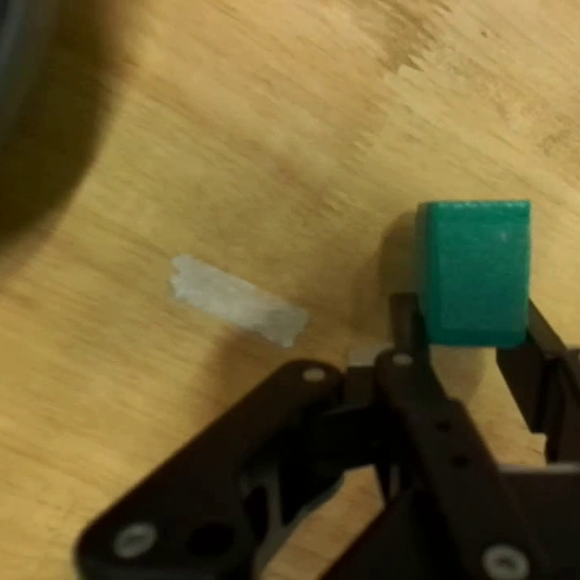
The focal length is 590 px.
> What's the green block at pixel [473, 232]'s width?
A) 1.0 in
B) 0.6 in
A) 1.0 in
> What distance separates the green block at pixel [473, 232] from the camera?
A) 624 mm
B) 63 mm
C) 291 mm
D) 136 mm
D) 136 mm
